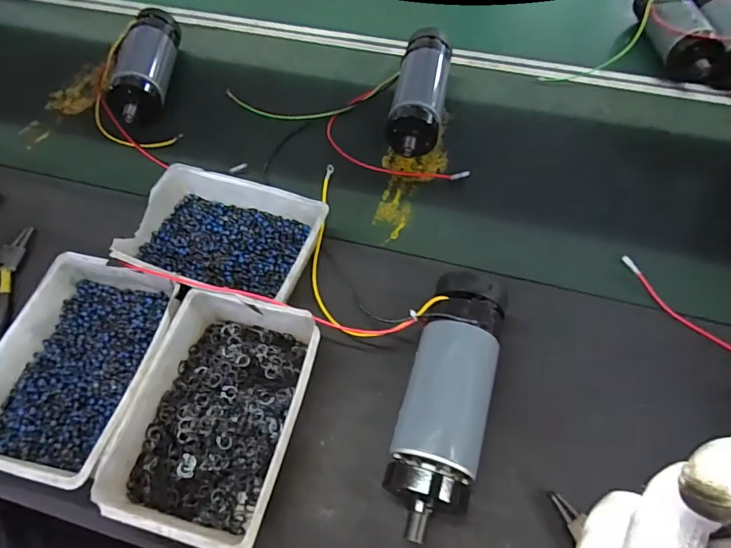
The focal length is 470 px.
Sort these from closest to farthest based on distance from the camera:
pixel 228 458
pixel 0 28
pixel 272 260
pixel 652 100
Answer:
1. pixel 228 458
2. pixel 272 260
3. pixel 652 100
4. pixel 0 28

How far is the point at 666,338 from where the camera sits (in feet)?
1.652

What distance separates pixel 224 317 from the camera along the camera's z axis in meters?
0.494

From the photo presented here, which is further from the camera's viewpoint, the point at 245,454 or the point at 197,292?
the point at 197,292

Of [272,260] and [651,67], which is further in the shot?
[651,67]

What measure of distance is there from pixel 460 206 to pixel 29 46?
922mm

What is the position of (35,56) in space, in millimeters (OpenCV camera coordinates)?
(-655, -432, 928)

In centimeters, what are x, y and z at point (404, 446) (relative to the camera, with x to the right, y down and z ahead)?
(3.2, 14.2, 38.4)

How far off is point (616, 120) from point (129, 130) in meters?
0.739

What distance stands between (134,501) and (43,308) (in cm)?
22.1

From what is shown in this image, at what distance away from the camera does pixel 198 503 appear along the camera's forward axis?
0.399 meters

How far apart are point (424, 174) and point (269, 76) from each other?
373mm

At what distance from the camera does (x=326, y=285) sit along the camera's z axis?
52.0 centimetres

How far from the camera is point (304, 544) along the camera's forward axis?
385mm

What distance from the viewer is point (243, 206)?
0.570 meters

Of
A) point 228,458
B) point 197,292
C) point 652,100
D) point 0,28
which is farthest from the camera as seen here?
point 0,28

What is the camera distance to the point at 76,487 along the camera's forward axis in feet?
1.211

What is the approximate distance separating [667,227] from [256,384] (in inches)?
21.40

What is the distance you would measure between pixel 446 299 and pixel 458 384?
83 millimetres

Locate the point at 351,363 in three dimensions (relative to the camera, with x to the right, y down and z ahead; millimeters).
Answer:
(-15, 90, 472)

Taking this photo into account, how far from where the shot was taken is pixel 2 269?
534 mm

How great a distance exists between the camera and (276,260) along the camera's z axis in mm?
534

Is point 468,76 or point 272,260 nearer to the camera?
point 272,260
